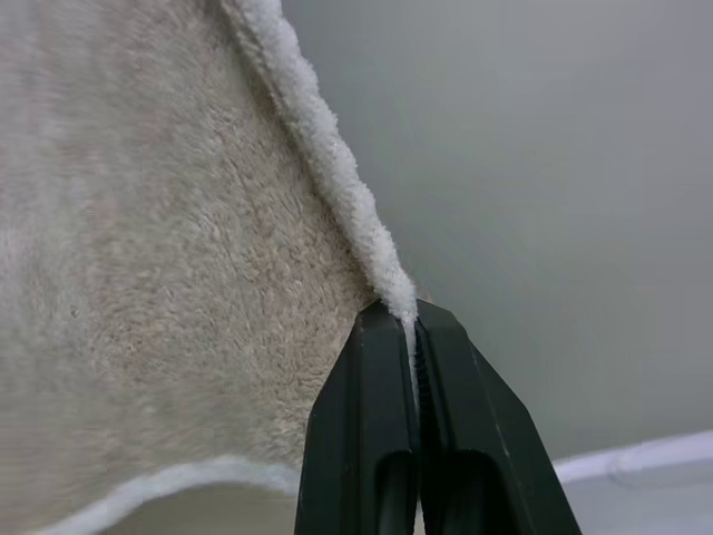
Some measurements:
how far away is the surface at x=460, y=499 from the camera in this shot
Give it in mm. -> 67 millimetres
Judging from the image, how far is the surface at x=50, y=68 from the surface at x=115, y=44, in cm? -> 2.3 centimetres
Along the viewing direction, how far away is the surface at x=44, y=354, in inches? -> 5.3 inches
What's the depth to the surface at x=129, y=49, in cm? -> 10.8 centimetres
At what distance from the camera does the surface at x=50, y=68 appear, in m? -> 0.118 metres
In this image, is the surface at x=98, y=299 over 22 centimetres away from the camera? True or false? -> false
